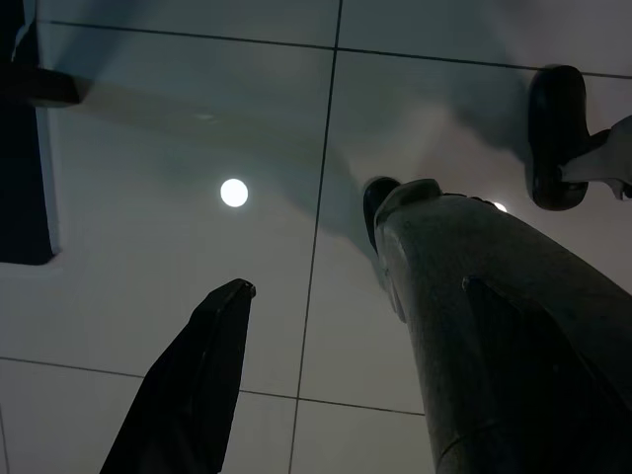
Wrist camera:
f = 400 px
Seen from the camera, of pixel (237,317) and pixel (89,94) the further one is pixel (89,94).
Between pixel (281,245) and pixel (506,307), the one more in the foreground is pixel (506,307).
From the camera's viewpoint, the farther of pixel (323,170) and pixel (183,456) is pixel (323,170).
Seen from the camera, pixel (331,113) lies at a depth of 22.0 inches.
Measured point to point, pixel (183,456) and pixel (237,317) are 1.3 inches apart.
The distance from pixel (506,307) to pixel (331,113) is 19.9 inches.
